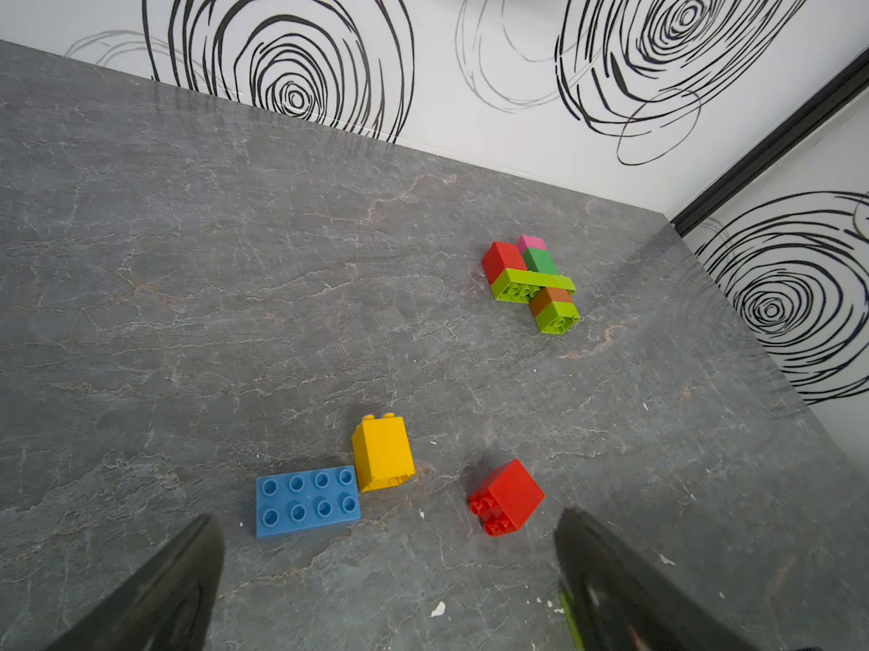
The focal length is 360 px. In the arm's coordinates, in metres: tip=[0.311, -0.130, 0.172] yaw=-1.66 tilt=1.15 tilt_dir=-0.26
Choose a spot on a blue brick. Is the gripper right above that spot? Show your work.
Blue brick: at (307, 500)
Going straight down, the gripper lands at: (284, 585)
Error right in the image ≈ 0.004 m
Error up in the image ≈ 0.041 m
Image right, in the arm's axes = (cos(yaw), sin(yaw)) = (cos(-1.66), sin(-1.66)) = (-0.089, -0.996)
Image up, in the arm's axes = (-sin(yaw), cos(yaw)) = (0.996, -0.089)
Move = error right × image right + error up × image up = 0.004 × (-0.089, -0.996) + 0.041 × (0.996, -0.089) = (0.040, -0.008) m
New position = tip + move = (0.311, -0.130) + (0.040, -0.008) = (0.351, -0.138) m
Distance to move = √(0.040² + (-0.008)²) = 0.041 m
Lined up (within 0.02 m)? 0.041 ≥ 0.02, so no
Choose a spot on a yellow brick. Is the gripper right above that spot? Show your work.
Yellow brick: at (382, 453)
Going straight down, the gripper lands at: (284, 585)
Error right in the image ≈ 0.049 m
Error up in the image ≈ 0.070 m
Image right, in the arm's axes = (cos(yaw), sin(yaw)) = (cos(-1.66), sin(-1.66)) = (-0.089, -0.996)
Image up, in the arm's axes = (-sin(yaw), cos(yaw)) = (0.996, -0.089)
Move = error right × image right + error up × image up = 0.049 × (-0.089, -0.996) + 0.070 × (0.996, -0.089) = (0.065, -0.055) m
New position = tip + move = (0.311, -0.130) + (0.065, -0.055) = (0.376, -0.185) m
Distance to move = √(0.065² + (-0.055)²) = 0.085 m
Lined up (within 0.02 m)? 0.085 ≥ 0.02, so no
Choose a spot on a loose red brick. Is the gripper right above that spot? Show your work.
Loose red brick: at (505, 497)
Going straight down, the gripper lands at: (284, 585)
Error right in the image ≈ 0.142 m
Error up in the image ≈ 0.051 m
Image right, in the arm's axes = (cos(yaw), sin(yaw)) = (cos(-1.66), sin(-1.66)) = (-0.089, -0.996)
Image up, in the arm's axes = (-sin(yaw), cos(yaw)) = (0.996, -0.089)
Move = error right × image right + error up × image up = 0.142 × (-0.089, -0.996) + 0.051 × (0.996, -0.089) = (0.038, -0.146) m
New position = tip + move = (0.311, -0.130) + (0.038, -0.146) = (0.349, -0.276) m
Distance to move = √(0.038² + (-0.146)²) = 0.151 m
Lined up (within 0.02 m)? 0.151 ≥ 0.02, so no
